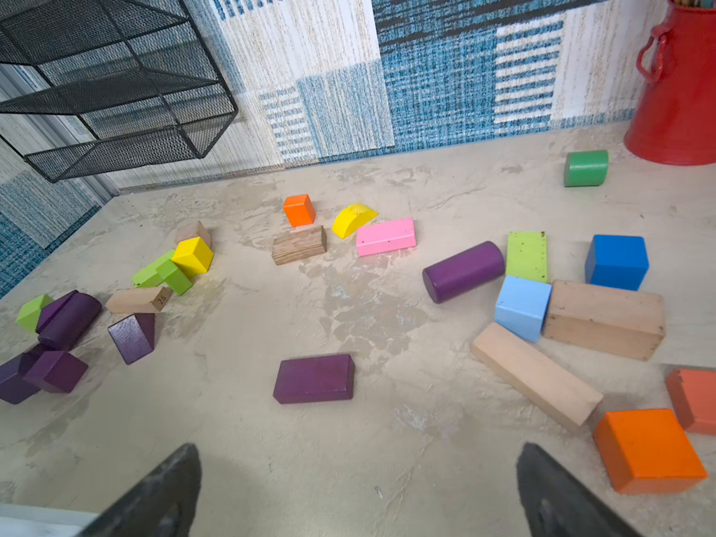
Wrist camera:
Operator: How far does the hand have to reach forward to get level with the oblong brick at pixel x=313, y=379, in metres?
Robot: 0.126 m.
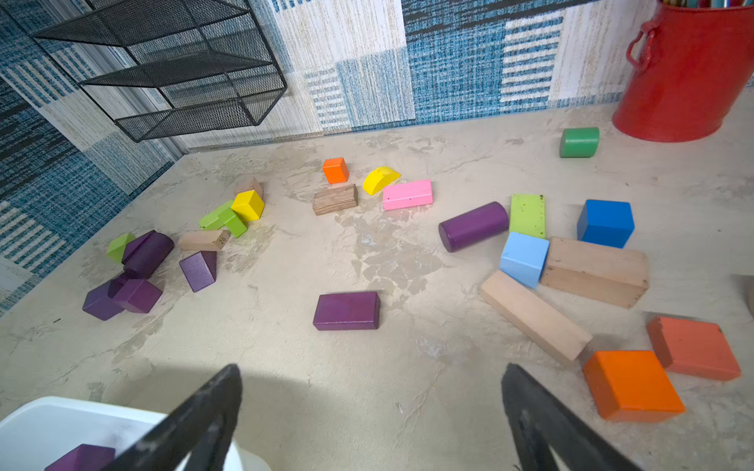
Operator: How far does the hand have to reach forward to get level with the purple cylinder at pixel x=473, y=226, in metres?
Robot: 0.168 m.
